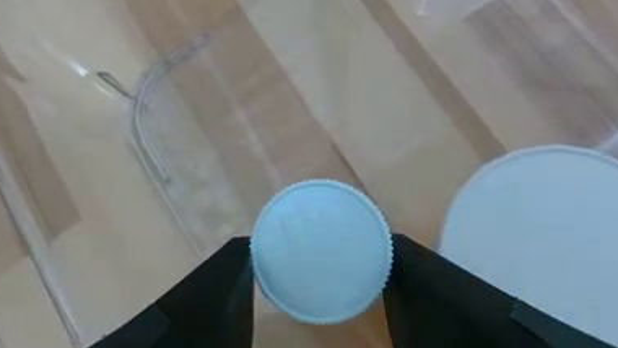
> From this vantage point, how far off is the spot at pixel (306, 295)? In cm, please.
9.2 centimeters.
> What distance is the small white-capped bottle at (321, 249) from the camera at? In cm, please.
9.3 centimeters.
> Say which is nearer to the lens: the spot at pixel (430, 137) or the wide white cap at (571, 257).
The wide white cap at (571, 257).
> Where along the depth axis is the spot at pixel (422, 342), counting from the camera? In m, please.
0.085 meters.
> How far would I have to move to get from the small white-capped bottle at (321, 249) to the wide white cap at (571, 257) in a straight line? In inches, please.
3.2 inches.
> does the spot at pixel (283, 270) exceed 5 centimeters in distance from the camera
Yep.
